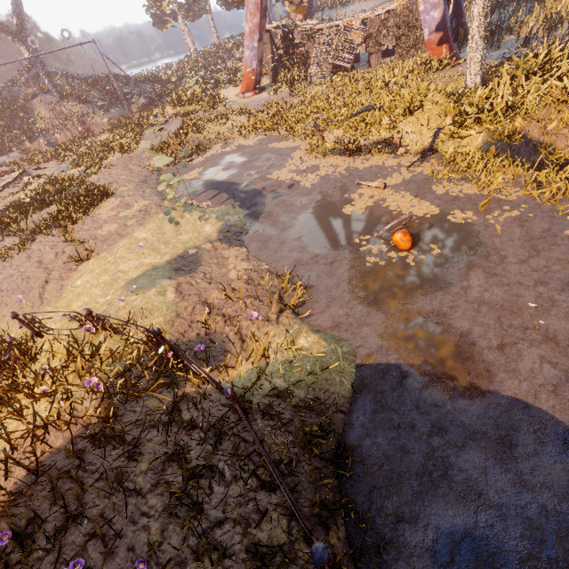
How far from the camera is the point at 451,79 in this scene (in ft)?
50.1

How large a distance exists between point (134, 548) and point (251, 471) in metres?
1.53

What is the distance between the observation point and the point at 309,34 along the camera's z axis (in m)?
22.1

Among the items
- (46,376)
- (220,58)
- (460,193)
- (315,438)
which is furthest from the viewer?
(220,58)

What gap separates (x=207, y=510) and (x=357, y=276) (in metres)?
5.40

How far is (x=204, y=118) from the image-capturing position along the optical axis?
64.1 feet

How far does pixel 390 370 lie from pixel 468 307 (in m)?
2.23

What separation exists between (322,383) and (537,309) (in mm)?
4408

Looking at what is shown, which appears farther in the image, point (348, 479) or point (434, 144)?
point (434, 144)

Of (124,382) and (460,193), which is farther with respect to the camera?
(460,193)

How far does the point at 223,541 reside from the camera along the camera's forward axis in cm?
327

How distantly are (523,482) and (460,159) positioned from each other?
9263 mm

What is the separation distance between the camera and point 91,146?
69.9ft

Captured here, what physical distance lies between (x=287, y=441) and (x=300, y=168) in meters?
11.2

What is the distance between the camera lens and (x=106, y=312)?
6914 mm

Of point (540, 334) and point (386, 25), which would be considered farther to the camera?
point (386, 25)

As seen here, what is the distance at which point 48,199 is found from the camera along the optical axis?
45.1 ft

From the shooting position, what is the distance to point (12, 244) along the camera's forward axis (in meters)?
10.6

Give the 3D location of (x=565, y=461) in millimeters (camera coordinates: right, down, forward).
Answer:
(3761, 2371, 3803)

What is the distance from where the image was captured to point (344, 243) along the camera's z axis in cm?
809

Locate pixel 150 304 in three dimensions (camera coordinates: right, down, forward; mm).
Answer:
(-3305, 494, 7027)

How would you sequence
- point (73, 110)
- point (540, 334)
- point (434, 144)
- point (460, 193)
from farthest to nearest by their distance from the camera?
point (73, 110) > point (434, 144) > point (460, 193) > point (540, 334)

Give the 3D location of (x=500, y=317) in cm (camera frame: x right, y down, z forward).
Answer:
(417, 64, 550)
